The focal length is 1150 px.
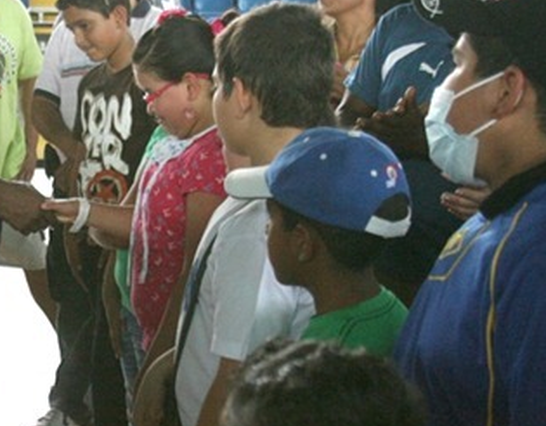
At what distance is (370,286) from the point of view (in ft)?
5.77

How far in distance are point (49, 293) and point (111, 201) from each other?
1.17 metres

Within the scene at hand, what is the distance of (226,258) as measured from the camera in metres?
1.89

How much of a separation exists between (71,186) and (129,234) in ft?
4.28

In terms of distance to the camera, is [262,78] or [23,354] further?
[23,354]

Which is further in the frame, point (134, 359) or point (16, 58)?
point (16, 58)

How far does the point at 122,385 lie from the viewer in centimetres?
309

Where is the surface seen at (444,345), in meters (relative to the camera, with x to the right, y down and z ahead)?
(0.22, 0.17, 1.44)

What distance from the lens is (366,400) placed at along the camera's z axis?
125 centimetres

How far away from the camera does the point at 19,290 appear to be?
19.5ft

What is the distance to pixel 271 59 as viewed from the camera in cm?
196

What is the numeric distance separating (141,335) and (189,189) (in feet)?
1.99

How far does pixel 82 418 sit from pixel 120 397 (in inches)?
38.3

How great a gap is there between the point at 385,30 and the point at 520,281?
1573mm

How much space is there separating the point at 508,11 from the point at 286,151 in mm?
405

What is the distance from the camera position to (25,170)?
4.59 meters

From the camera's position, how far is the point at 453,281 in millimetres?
1482

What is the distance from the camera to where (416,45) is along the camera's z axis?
9.04ft

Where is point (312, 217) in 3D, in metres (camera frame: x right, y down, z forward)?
(0.06, 0.01, 1.68)

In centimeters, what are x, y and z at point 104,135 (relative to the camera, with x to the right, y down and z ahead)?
(-50, -23, 337)

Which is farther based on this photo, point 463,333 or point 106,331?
point 106,331

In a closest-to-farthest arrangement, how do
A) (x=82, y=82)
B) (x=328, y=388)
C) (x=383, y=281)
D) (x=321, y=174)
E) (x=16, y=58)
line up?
(x=328, y=388), (x=321, y=174), (x=383, y=281), (x=82, y=82), (x=16, y=58)

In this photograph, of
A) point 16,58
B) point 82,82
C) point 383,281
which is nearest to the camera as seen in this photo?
point 383,281
